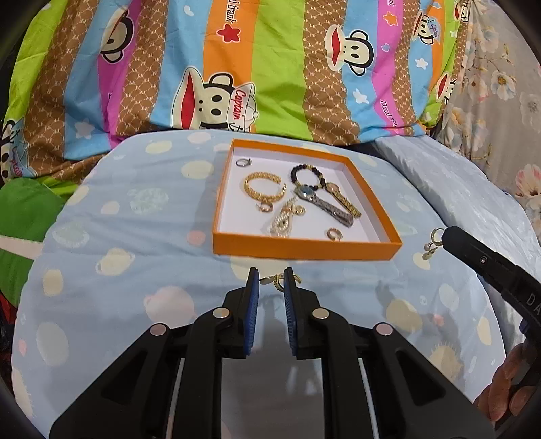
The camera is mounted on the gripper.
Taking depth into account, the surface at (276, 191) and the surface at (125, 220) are 19.9 cm apart.
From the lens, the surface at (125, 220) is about 19.8 cm away.
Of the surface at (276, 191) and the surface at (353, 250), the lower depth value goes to the surface at (353, 250).
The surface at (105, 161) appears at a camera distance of 27.3 cm.
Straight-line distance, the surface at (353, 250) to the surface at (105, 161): 40.7 cm.
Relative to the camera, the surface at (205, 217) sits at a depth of 22.5 cm.
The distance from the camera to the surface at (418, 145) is 57.6 cm.
